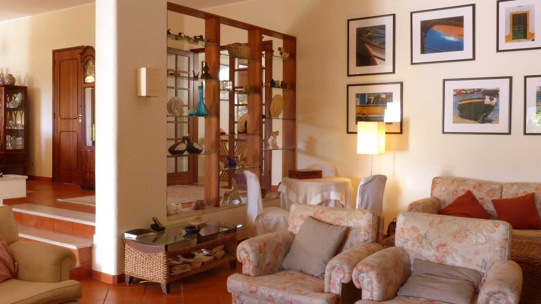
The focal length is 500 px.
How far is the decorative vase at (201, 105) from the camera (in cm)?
537.5
